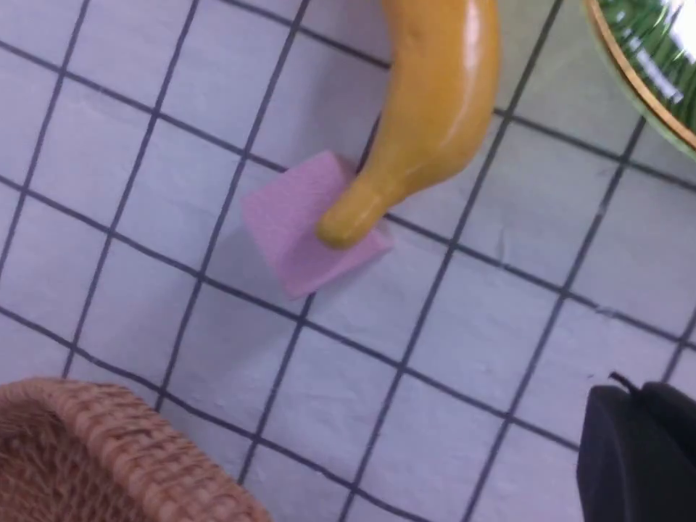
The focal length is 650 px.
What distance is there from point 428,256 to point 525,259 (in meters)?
0.03

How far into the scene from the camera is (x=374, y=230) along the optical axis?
0.22 m

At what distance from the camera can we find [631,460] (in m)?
0.09

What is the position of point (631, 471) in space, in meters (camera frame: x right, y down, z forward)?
(0.036, 0.027, 0.083)

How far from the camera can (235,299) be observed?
25.4cm

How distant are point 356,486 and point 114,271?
128mm

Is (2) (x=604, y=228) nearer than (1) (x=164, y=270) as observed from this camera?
Yes

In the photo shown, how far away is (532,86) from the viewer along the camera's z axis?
0.23 metres

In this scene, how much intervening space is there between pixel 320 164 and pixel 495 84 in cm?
5.9

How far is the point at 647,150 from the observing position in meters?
0.21

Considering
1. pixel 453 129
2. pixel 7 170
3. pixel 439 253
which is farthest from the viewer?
pixel 7 170

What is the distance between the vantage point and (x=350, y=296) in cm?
24.3

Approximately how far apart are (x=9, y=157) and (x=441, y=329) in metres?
0.19

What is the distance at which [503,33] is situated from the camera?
0.743 feet

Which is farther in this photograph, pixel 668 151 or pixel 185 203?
pixel 185 203

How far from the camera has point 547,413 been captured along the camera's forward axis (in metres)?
0.23

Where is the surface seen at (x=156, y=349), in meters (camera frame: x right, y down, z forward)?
(-0.076, 0.035, 0.264)

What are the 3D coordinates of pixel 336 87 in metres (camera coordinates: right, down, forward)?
(-0.004, -0.064, 0.243)

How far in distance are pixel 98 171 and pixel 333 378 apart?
126 mm

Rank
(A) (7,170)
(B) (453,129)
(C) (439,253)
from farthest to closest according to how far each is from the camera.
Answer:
(A) (7,170) → (C) (439,253) → (B) (453,129)

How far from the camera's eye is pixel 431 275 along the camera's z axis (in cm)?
23.5

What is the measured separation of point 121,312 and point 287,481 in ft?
0.31
